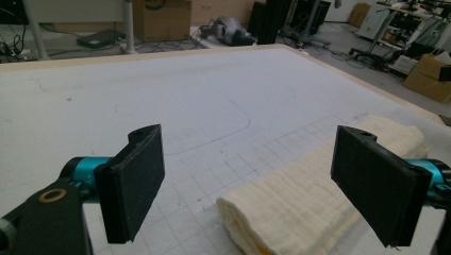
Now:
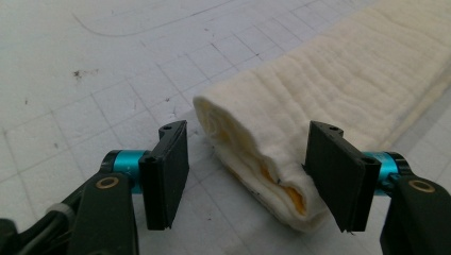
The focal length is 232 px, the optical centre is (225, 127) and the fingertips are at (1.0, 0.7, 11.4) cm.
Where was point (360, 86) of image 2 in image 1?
[318, 191]
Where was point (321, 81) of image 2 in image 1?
[294, 186]
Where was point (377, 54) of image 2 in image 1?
[328, 173]
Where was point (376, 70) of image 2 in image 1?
[327, 183]
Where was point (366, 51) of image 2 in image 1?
[321, 171]
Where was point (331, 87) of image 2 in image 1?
[301, 190]
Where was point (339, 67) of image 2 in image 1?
[305, 179]
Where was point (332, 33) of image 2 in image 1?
[299, 160]
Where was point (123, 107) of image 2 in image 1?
[171, 204]
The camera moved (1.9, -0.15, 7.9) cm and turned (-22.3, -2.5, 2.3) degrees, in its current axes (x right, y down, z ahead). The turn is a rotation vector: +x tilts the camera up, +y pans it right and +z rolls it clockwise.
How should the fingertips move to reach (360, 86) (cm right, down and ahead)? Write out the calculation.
Same point in image 1: (318, 191)
Lens distortion: small
Corrected for the turn = (318, 191) rotated by (22.3, 2.5, -2.3) degrees = (328, 95)
Shift in x = 328 - 360 = -32 px
Pixels from centre = 328 - 225 = 103 px
Depth = (focal length * move right - pixels from centre * move ahead) / shift = (232 * 1.9 - 103 * 7.9) / (-32) = (440.8 - 813.7) / (-32) = -372.9 / (-32) = 11.7 cm
Right of the camera = (x - centre x) * depth / focal length = (360 - 225) * 11.7 / 232 = 6.8 cm
Down from the camera = (y - centre y) * depth / focal length = (86 - 127) * 11.7 / 232 = -2.1 cm
From the fingertips = (right, down, depth) - fingertips = (6.8, -2.1, 11.7) - (1.0, 0.7, 11.4) = (5.8, -2.8, 0.3) cm
Is that point where the fingertips would close? no
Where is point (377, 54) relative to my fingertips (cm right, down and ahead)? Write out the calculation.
Same point in image 1: (328, 173)
Lens distortion: small
Corrected for the turn = (328, 173) rotated by (22.3, 2.5, -2.3) degrees = (341, 77)
Shift in x = 341 - 377 = -36 px
Pixels from centre = 341 - 225 = 116 px
Depth = (focal length * move right - pixels from centre * move ahead) / shift = (232 * 1.9 - 116 * 7.9) / (-36) = (440.8 - 916.4) / (-36) = -475.6 / (-36) = 13.2 cm
Right of the camera = (x - centre x) * depth / focal length = (377 - 225) * 13.2 / 232 = 8.6 cm
Down from the camera = (y - centre y) * depth / focal length = (54 - 127) * 13.2 / 232 = -4.2 cm
From the fingertips = (right, down, depth) - fingertips = (8.6, -4.2, 13.2) - (1.0, 0.7, 11.4) = (7.6, -4.9, 1.8) cm
Is that point where the fingertips would close? no
